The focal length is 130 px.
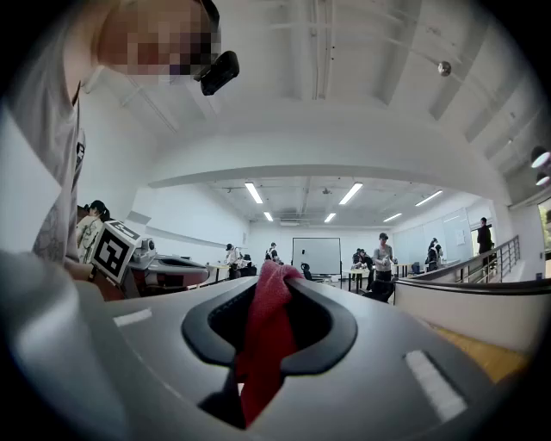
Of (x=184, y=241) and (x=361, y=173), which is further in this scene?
(x=184, y=241)

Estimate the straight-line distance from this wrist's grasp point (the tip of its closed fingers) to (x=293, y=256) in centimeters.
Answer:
328.5

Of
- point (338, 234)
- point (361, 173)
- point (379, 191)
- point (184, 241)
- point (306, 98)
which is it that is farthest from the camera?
point (338, 234)

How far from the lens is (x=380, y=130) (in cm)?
128.8

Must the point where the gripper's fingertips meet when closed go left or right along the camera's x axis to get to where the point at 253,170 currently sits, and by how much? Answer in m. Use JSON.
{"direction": "left", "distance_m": 0.233}

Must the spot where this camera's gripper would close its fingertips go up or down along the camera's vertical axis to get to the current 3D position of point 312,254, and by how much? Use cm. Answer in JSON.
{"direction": "down", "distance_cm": 90.4}

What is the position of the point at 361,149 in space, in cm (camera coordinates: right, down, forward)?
(99.4, -77.2, 124.0)

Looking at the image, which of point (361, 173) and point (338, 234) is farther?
point (338, 234)

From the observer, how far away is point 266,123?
60.15 inches

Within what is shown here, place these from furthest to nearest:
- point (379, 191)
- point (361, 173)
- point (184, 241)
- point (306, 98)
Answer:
point (379, 191), point (184, 241), point (306, 98), point (361, 173)

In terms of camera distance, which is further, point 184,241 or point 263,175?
point 184,241

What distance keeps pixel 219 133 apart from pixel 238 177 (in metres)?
0.81

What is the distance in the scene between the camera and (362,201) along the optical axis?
5021mm

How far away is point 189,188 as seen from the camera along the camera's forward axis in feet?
10.31

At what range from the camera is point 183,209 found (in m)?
2.96

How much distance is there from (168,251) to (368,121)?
14.849ft

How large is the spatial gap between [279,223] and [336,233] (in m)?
2.79

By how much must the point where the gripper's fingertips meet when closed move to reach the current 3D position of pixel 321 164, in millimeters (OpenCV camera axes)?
(491, -596, 1145)

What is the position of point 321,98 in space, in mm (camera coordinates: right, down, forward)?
(712, -1795, 1513)

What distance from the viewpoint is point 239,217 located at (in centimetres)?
620.4

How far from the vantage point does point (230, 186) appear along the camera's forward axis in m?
4.16

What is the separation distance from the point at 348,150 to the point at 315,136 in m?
0.41

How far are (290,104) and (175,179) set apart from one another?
2.03 metres

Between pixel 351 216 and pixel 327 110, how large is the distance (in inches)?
218.99

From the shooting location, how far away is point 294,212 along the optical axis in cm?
615.1

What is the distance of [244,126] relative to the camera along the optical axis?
157.6cm

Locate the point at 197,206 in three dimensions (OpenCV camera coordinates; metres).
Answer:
(-2.256, -0.299, 3.479)
